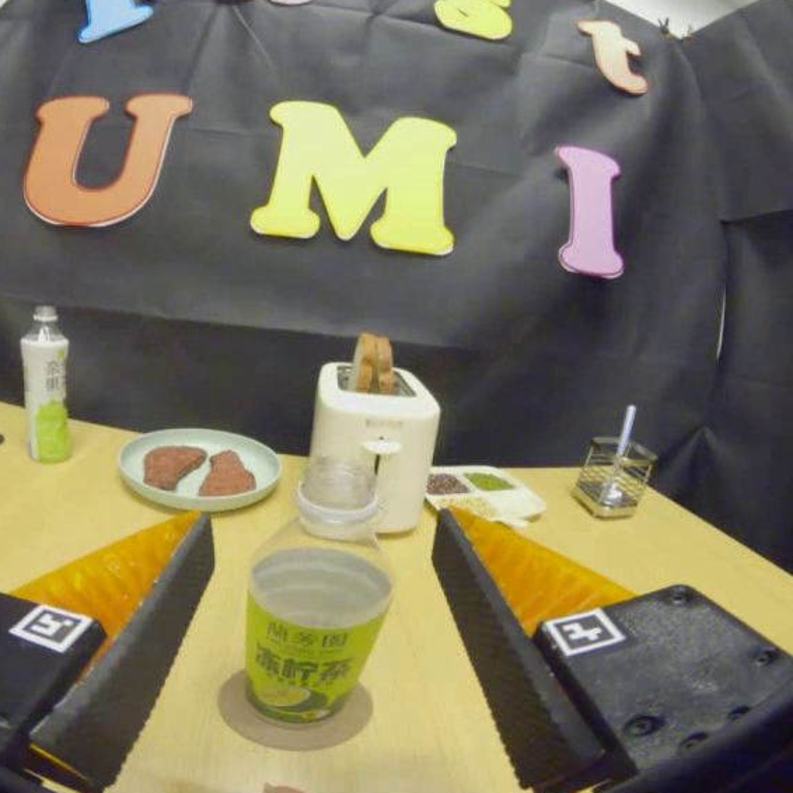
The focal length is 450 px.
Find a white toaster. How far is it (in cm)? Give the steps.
Location: (374, 428)
Edges: (312, 442), (431, 455)
Apparent size = sqrt((431 - 312)^2 + (455 - 442)^2) = 120 px
True size ≈ 11.6 cm
Depth = focal length * true size / apparent size = 450 * 11.6 / 120 = 43.5 cm
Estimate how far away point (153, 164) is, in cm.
67.2
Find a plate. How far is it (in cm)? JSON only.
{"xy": [182, 498], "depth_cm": 41.5}
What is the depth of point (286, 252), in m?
0.708
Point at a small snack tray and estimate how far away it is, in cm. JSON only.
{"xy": [474, 488], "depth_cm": 53.7}
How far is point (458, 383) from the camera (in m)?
0.743
